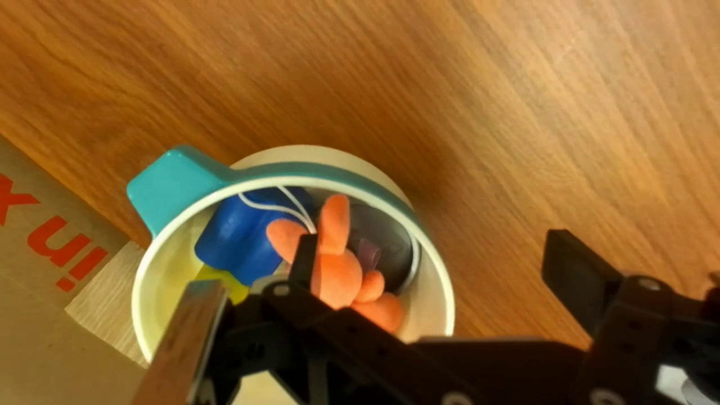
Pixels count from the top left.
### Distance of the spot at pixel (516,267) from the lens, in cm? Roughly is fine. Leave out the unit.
23

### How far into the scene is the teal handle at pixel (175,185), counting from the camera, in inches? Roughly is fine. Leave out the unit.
6

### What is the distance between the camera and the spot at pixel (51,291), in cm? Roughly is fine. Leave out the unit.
20

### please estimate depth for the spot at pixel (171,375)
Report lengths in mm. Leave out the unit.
83

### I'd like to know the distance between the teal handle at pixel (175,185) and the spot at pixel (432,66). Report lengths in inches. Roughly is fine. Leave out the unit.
5

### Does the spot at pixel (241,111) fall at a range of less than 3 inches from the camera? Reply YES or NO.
NO.

